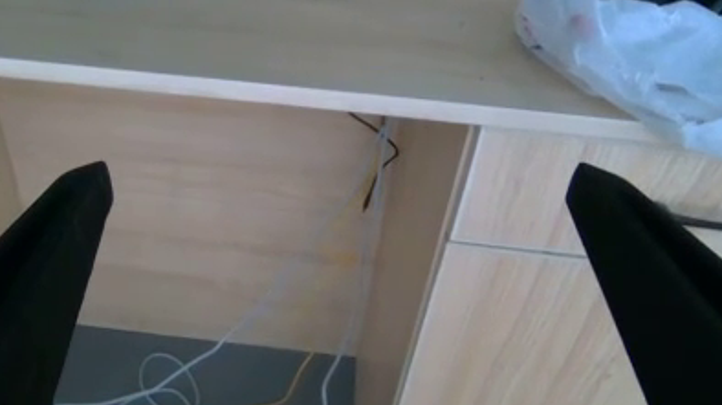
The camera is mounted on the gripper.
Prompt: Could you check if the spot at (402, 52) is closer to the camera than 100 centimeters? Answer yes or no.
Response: yes

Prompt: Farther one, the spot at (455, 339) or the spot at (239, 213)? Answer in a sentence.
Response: Comparing the spot at (239, 213) and the spot at (455, 339), the more distant object is the spot at (239, 213).

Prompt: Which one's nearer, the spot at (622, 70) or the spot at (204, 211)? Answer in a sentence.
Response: In the depth comparison of the spot at (622, 70) and the spot at (204, 211), the closer one is the spot at (622, 70).

